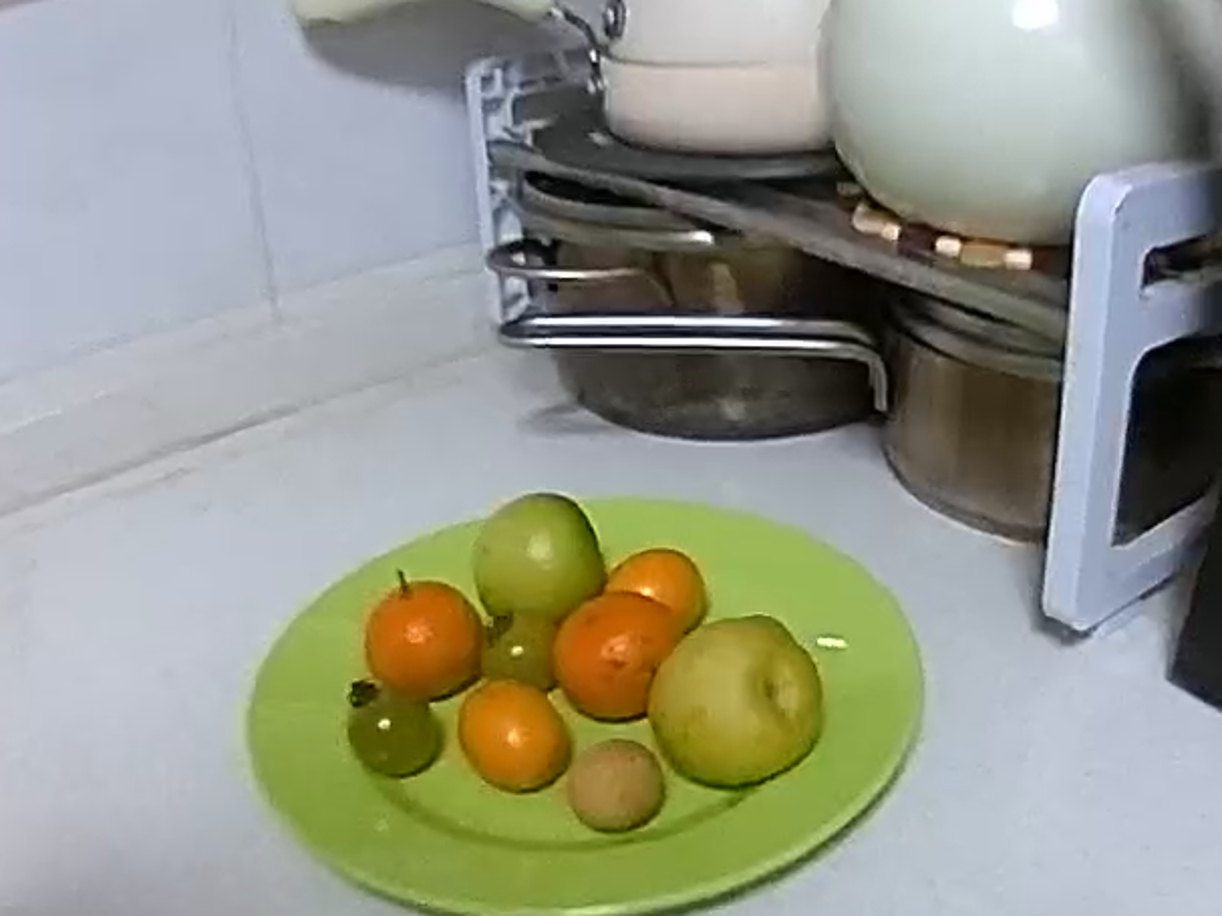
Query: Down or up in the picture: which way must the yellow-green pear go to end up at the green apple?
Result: Up.
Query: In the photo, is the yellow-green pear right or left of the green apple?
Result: Right.
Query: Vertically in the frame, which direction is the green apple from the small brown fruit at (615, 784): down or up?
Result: Up.
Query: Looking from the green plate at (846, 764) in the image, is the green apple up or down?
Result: Up.
